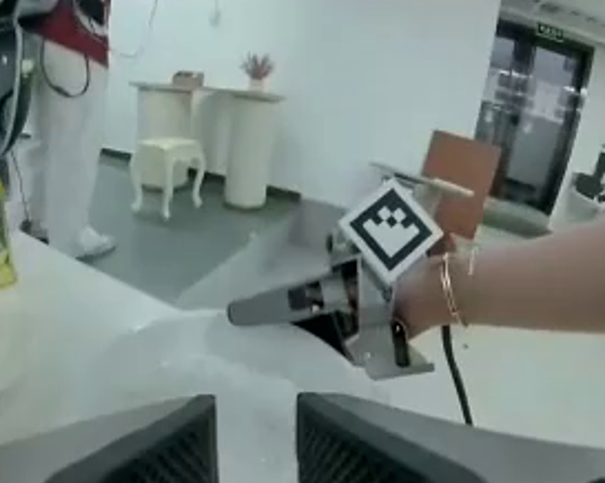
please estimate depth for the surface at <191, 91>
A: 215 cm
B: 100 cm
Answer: A
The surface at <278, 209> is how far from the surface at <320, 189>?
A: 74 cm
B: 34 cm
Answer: B
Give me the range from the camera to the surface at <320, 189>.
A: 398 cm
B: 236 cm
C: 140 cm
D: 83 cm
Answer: B
